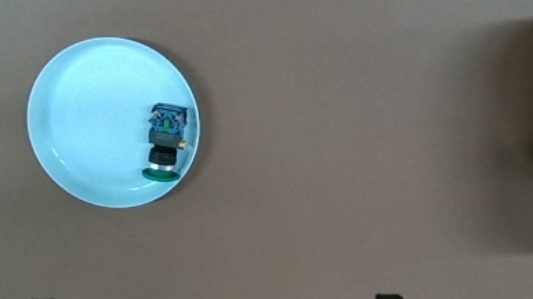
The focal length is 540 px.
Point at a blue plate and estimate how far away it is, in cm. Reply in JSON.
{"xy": [93, 98], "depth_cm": 57.3}
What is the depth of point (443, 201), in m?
0.57
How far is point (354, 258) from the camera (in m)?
0.59
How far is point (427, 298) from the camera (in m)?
0.59
